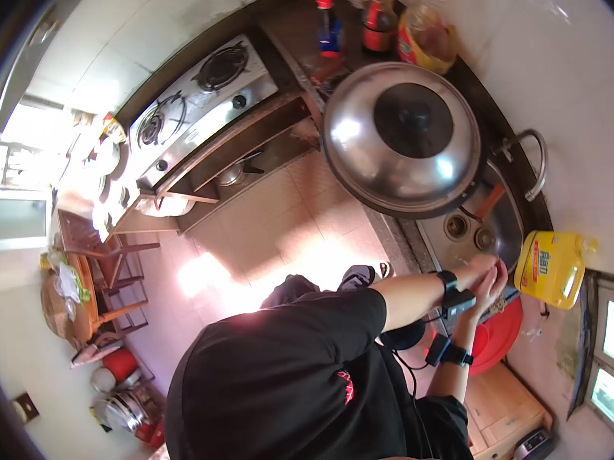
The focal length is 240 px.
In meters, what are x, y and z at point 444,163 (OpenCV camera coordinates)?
(0.343, -0.172, 0.506)

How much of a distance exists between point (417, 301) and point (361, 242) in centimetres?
105.9

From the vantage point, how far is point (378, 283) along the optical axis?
1.182 feet

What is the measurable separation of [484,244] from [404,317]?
1.937 feet

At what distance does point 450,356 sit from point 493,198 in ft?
1.19

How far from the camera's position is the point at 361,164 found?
561 mm

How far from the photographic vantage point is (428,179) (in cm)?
52.1

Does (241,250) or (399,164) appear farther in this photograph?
(241,250)

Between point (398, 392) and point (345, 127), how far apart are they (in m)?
0.55

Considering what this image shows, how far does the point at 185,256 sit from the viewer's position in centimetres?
167.3

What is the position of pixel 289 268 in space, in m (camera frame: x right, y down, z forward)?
(-0.112, 0.247, 1.505)

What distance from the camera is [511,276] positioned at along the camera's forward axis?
0.53 m

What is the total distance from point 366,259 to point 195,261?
1.25 m

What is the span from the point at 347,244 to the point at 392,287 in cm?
106.7

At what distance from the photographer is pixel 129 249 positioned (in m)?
1.92

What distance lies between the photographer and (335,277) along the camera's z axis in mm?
1390

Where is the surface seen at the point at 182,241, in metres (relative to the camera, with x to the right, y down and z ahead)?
(-0.963, 0.079, 1.635)

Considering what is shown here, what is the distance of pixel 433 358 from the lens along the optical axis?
388 mm

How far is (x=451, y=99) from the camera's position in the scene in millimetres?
406
